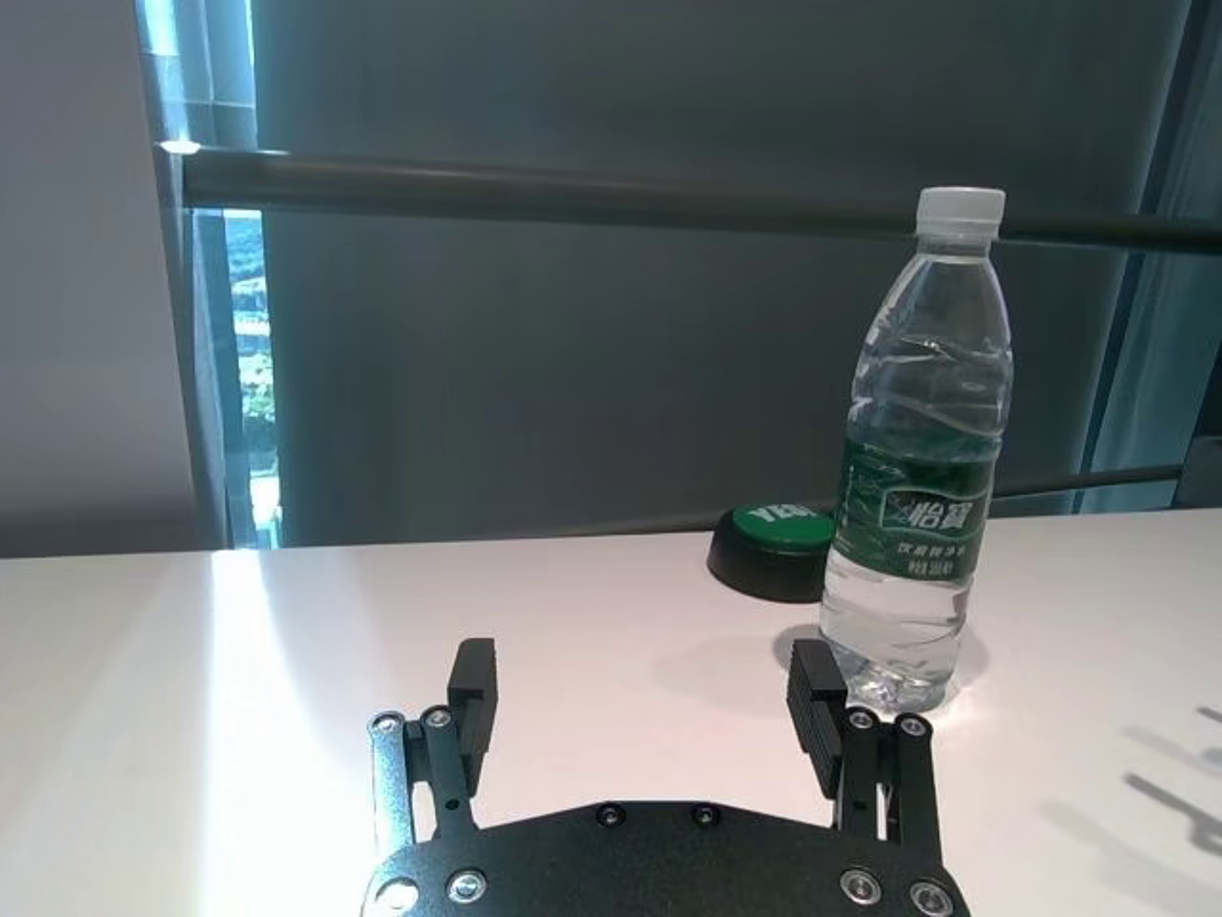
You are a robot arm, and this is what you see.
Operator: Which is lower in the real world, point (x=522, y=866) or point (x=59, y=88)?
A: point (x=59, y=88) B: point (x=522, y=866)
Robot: B
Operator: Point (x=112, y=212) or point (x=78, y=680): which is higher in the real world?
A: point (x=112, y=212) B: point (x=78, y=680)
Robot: A
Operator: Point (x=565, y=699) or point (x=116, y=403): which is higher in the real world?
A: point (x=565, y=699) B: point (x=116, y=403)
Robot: B
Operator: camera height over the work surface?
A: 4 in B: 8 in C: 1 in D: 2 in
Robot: B
